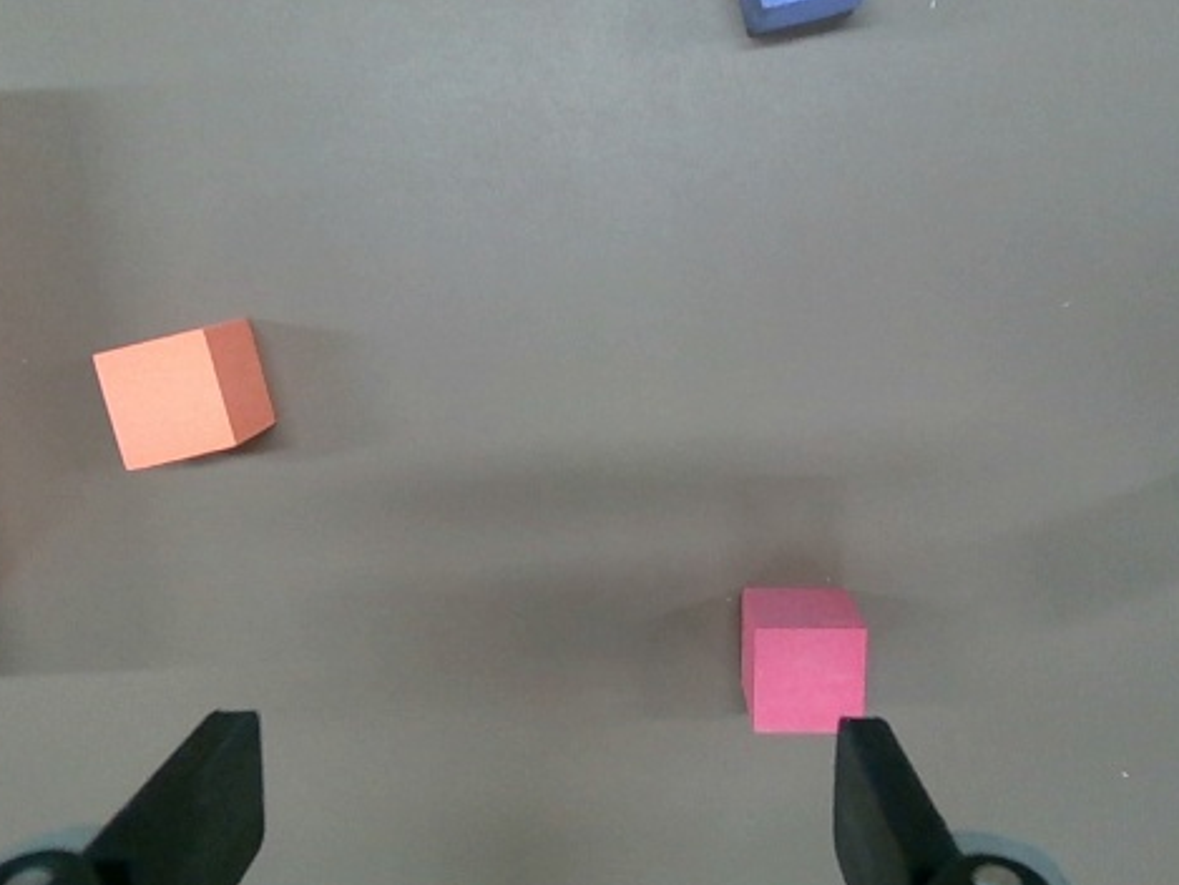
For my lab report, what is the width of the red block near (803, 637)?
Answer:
The red block near (803, 637) measures 6.4 cm across.
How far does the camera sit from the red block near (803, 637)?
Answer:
The camera sees the red block near (803, 637) at a depth of 50.6 cm.
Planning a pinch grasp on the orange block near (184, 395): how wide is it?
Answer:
In reality, the orange block near (184, 395) is 7.7 cm wide.
